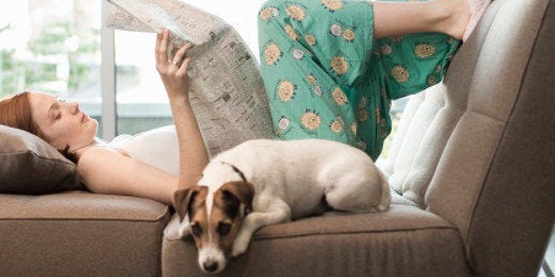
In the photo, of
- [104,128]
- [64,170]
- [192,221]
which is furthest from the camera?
[104,128]

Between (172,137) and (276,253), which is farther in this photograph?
(172,137)

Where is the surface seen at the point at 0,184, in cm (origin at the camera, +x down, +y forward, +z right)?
(11, 218, -66)

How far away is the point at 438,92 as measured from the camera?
265 centimetres

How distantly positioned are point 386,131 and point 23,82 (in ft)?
9.55

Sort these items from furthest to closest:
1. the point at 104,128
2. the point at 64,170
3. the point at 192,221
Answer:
the point at 104,128 > the point at 64,170 > the point at 192,221

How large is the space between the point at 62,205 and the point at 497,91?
3.20 ft

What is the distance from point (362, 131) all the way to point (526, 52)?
813 mm

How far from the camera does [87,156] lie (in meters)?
2.36

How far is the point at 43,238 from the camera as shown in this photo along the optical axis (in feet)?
6.47

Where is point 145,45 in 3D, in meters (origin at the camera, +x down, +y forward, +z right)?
(-0.51, 4.99, -0.73)

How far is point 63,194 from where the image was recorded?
2.23m

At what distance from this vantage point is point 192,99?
7.48 ft

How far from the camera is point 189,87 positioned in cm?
226

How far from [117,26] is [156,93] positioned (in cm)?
277

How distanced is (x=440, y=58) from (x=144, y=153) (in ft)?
2.80

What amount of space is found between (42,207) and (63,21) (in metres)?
3.10

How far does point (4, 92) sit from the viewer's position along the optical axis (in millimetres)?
4947

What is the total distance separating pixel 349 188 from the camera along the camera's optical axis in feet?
6.26

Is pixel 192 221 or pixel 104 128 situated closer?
pixel 192 221

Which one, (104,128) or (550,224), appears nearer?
(550,224)

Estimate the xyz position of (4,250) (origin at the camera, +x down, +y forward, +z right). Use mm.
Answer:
(244, 1978, -594)

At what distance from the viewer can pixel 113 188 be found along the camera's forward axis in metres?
2.29
